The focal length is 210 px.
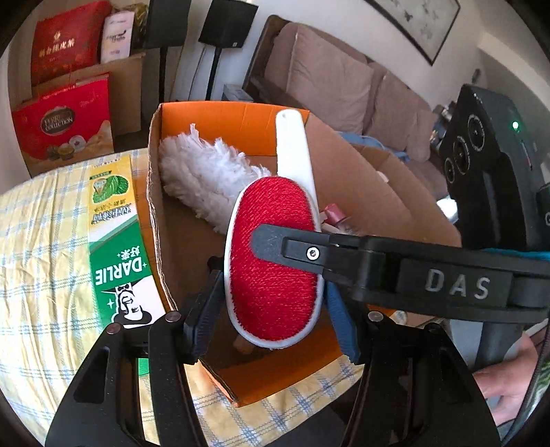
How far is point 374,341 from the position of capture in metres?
0.06

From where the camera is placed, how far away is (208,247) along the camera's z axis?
0.701ft

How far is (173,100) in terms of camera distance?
2.610 feet

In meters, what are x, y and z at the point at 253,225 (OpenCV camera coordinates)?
(-0.012, 0.001, 0.118)

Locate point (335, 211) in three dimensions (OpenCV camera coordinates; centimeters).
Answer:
(7.9, -1.5, 27.0)

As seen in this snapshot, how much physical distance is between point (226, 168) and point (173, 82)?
89.0 centimetres

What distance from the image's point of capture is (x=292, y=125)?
0.565ft

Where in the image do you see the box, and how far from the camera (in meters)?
[379, 192], 0.256 meters

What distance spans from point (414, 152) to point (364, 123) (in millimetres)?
692

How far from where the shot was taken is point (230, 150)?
0.20 meters

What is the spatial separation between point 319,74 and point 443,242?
2.615 ft

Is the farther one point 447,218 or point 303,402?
point 447,218

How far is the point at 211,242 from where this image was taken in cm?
21.8

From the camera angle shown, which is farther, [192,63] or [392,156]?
[192,63]

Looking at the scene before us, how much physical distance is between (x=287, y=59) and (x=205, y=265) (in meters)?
0.92

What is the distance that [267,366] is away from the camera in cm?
12.0

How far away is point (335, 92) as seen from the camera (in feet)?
2.68

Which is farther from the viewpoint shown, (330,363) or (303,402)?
(330,363)

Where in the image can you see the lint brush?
[273, 265]
